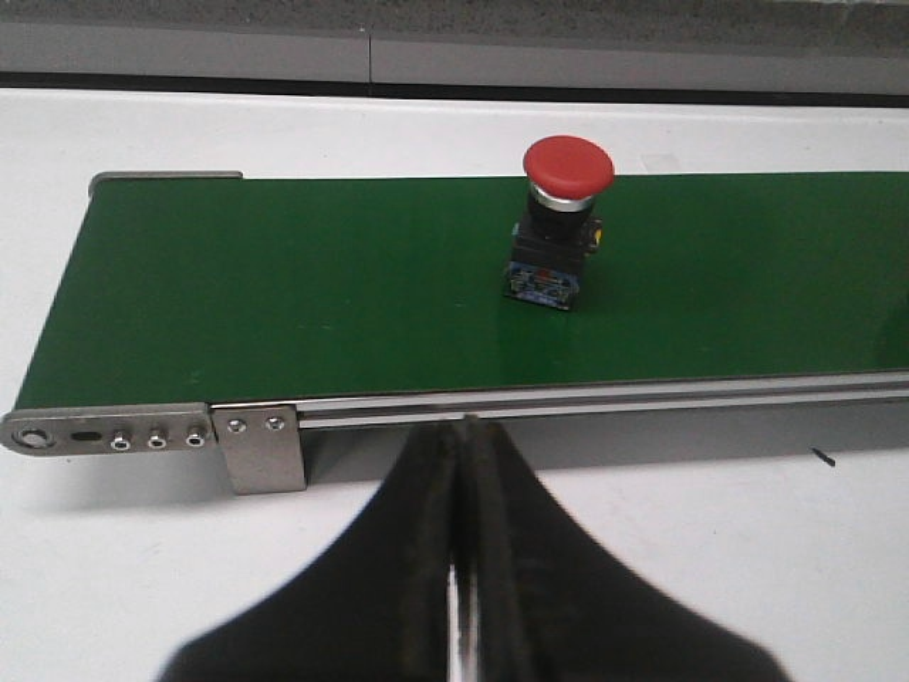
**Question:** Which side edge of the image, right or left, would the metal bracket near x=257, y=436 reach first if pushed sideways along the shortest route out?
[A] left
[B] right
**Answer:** [A]

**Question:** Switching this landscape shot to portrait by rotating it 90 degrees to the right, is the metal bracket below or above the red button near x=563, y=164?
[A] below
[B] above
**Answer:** [B]

